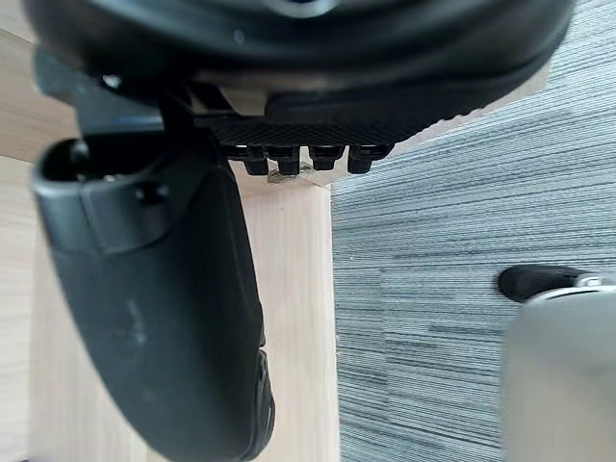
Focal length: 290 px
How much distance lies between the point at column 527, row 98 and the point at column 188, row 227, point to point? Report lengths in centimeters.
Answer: 66.0
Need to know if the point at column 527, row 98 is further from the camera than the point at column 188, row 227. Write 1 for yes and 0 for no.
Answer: 1
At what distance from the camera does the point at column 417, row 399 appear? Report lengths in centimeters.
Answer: 57.6
